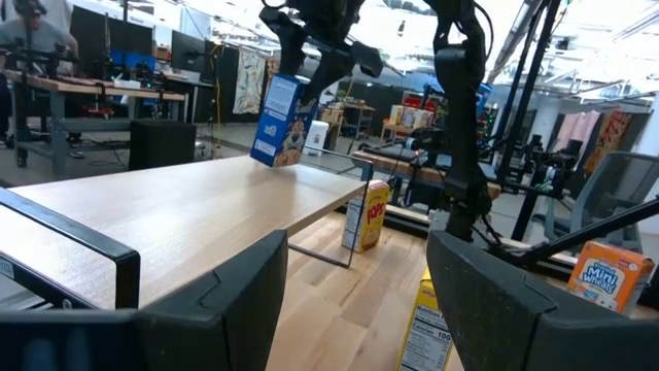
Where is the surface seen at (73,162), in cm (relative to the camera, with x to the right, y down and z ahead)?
(-257.1, -25.9, 328.5)

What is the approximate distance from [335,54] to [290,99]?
0.08m

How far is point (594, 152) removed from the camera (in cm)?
306.2

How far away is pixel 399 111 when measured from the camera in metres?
2.22

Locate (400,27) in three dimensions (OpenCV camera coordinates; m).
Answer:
(0.910, -2.145, 4.424)

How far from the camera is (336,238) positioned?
662 mm

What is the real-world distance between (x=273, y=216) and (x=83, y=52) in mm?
4100

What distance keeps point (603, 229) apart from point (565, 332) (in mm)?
735

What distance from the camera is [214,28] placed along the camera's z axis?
15.262ft

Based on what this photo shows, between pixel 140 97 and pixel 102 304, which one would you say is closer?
pixel 102 304

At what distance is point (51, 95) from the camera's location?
269.6 cm

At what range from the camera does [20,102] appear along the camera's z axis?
2.91m

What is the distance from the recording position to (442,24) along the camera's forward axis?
56.3cm

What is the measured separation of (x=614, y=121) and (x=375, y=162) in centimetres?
267.9

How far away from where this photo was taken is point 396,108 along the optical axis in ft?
7.30

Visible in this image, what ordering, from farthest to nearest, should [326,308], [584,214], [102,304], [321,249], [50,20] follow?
[50,20], [584,214], [321,249], [326,308], [102,304]

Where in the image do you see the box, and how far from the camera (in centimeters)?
(280, 122), 43.8 centimeters

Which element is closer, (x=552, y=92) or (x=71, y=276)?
(x=71, y=276)
